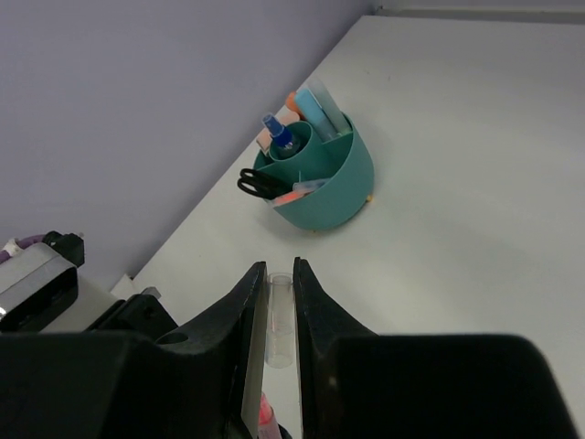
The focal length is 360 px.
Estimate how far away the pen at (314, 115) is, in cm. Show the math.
Real size ~ 6.9 cm
Edges: (299, 92), (330, 139)
Size in pixels = sqrt((330 - 299)**2 + (139 - 92)**2) = 56 px
Depth = focal length * real size / size in pixels = 360 * 6.9 / 56 = 44.4 cm
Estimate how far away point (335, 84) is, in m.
0.647
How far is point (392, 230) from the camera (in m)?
0.441
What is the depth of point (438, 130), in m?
0.480
